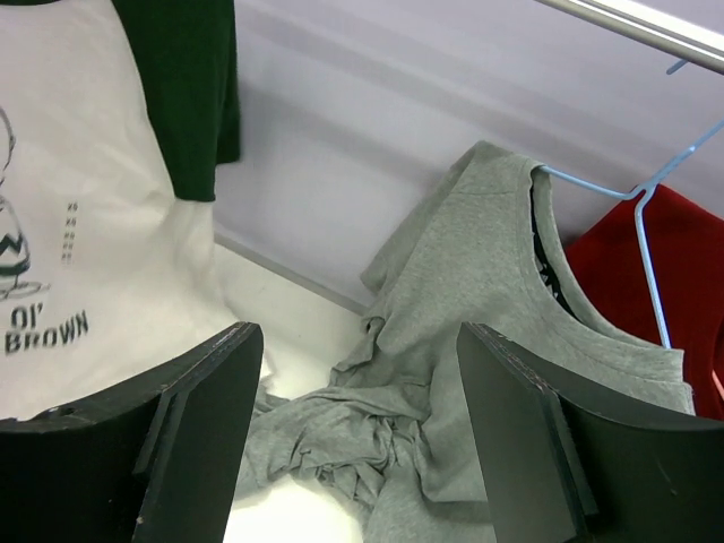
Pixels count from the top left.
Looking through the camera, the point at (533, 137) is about 512 mm away.
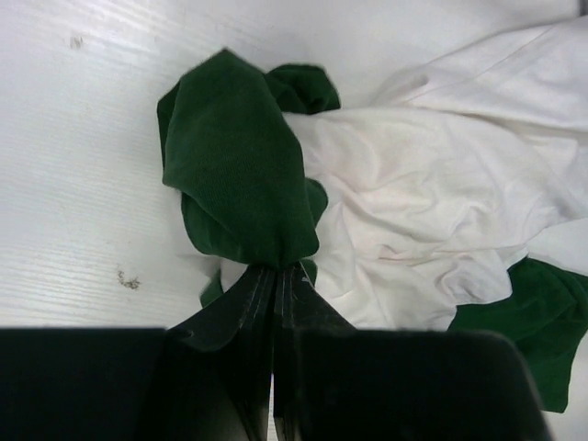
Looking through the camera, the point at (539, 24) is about 329 mm away.
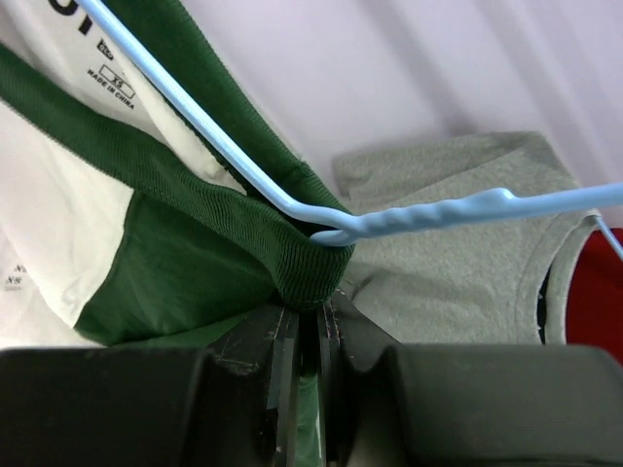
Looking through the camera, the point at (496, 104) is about 455 mm away.
